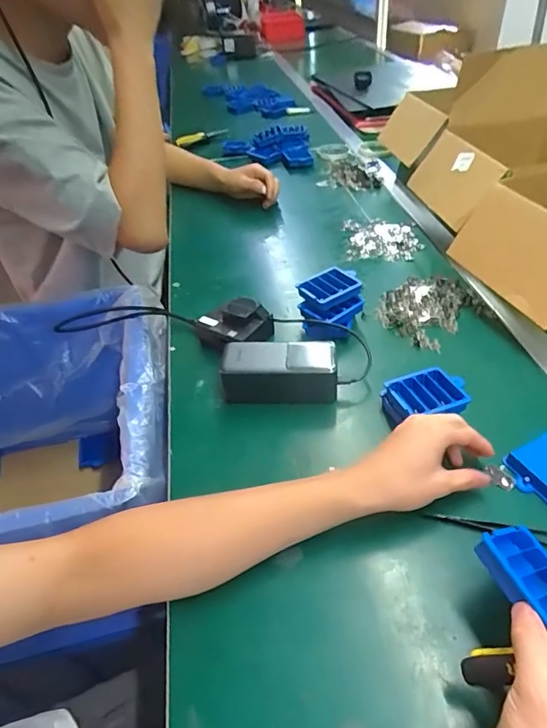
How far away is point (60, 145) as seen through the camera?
61.9cm

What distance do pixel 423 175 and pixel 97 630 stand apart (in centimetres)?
86.6

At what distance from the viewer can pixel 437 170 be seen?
2.495 feet

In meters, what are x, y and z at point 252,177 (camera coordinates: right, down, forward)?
(-0.036, -0.348, 0.899)

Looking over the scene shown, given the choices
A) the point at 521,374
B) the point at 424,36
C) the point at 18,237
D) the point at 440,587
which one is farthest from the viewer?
the point at 424,36

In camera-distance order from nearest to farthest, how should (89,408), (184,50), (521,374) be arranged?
1. (521,374)
2. (89,408)
3. (184,50)

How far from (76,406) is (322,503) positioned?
55.1cm

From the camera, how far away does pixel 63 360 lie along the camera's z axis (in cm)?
72.1

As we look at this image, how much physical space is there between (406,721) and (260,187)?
83.1 cm

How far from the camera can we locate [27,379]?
72.7cm

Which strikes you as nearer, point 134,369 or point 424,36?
point 134,369

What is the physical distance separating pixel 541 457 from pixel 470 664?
0.704 feet

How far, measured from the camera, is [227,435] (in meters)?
0.509

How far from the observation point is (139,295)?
27.81 inches

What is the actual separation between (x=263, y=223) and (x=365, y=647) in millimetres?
743

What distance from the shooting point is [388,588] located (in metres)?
0.349

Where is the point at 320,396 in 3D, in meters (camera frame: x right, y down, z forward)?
(0.054, 0.039, 0.509)

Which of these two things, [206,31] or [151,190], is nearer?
[151,190]

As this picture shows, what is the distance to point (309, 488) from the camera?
370 millimetres

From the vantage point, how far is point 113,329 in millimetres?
721

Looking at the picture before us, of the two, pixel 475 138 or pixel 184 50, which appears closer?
pixel 475 138

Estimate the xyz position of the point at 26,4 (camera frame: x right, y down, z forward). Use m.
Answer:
(-0.316, -0.463, 0.660)

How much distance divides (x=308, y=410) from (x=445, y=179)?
1.584 feet
